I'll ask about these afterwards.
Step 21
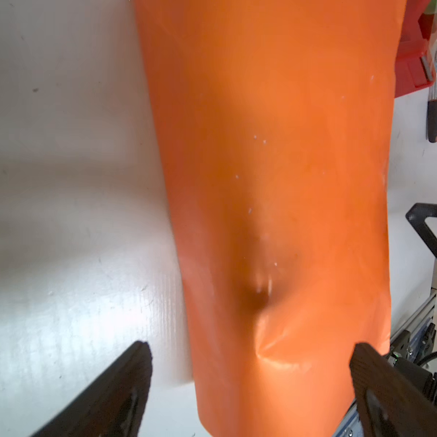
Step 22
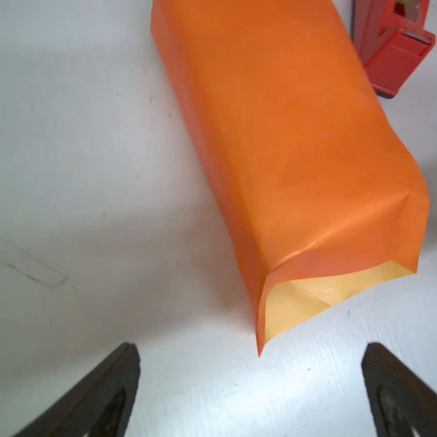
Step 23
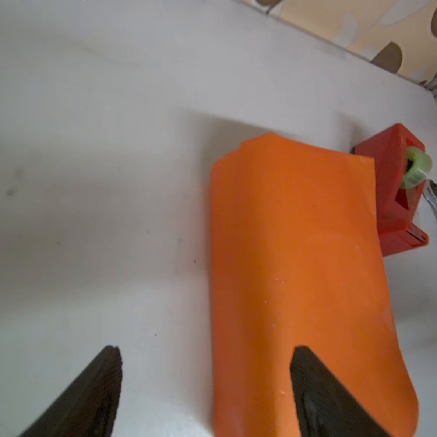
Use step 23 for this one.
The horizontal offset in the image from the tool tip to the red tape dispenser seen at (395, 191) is 225 millimetres right.
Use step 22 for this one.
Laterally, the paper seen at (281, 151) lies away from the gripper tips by 21 millimetres right.
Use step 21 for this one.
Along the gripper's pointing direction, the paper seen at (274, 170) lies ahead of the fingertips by 37 millimetres.
